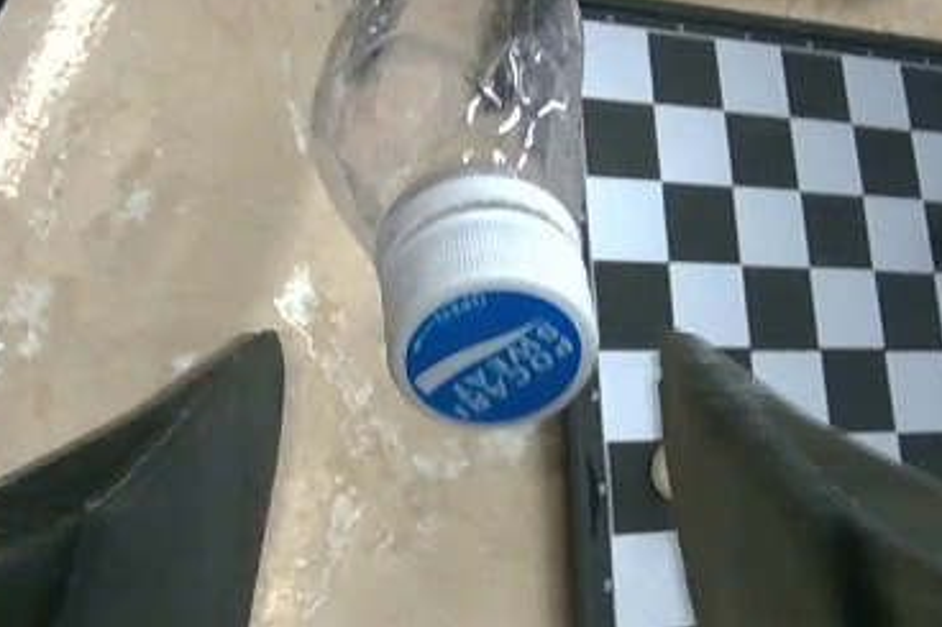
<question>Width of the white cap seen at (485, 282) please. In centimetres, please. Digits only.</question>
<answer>2.8</answer>
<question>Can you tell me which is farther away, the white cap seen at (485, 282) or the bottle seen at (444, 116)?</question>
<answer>bottle</answer>
